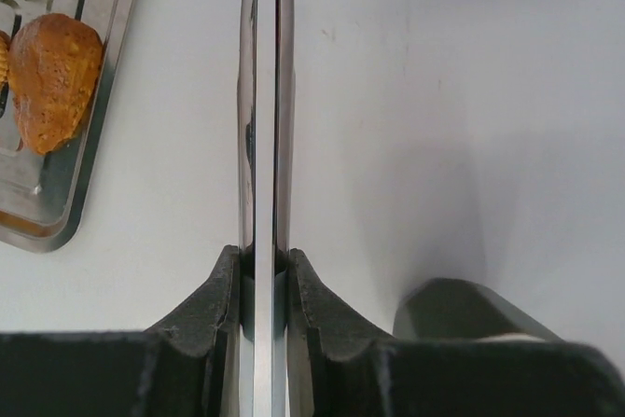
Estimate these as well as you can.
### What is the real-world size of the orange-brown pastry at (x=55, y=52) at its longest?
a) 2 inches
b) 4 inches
b

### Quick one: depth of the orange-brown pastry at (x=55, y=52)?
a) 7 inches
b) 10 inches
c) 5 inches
b

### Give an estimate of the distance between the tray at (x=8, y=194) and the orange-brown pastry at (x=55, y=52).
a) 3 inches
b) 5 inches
b

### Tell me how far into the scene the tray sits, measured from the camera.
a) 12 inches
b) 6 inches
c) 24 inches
a

